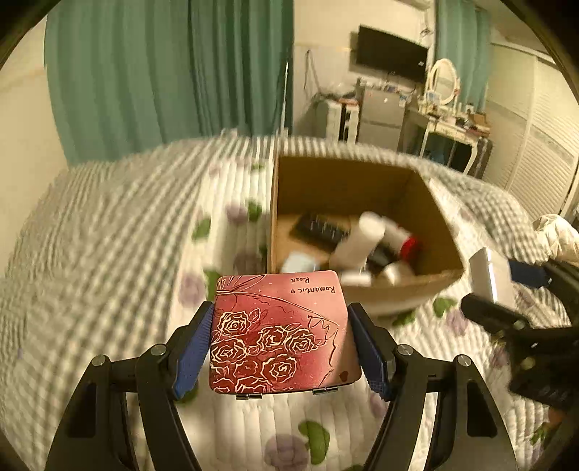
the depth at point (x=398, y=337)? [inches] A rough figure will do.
10 in.
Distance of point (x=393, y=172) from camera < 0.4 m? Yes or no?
Yes.
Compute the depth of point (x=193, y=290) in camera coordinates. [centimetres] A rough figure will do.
25 cm.
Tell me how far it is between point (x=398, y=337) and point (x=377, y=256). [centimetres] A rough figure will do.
12 cm.
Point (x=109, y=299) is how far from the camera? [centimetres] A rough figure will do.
17 cm.
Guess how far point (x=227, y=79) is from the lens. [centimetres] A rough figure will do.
161 cm.
